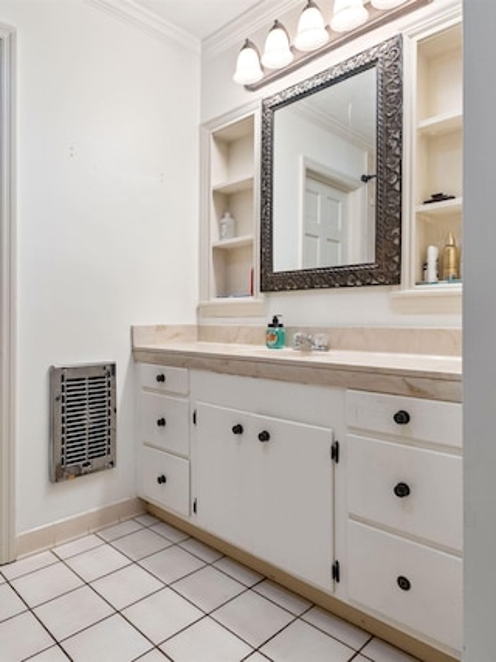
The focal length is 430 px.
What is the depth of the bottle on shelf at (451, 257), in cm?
162.5
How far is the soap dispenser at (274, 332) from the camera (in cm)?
204.7
